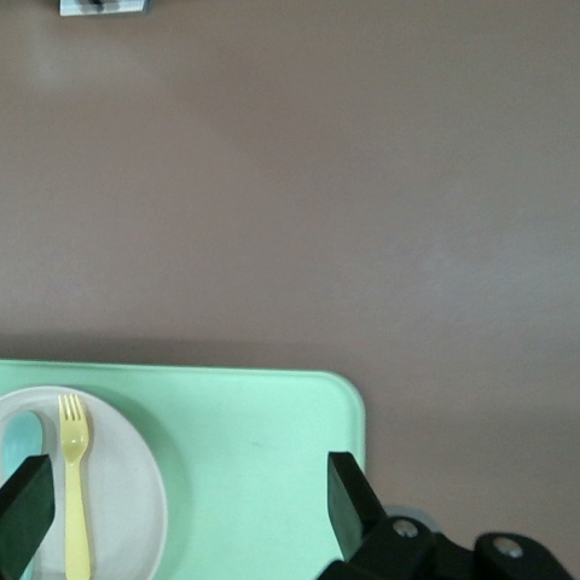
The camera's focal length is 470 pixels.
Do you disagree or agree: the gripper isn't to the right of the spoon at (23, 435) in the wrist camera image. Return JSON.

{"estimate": "disagree"}

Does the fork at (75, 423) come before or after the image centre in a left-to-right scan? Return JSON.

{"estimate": "before"}

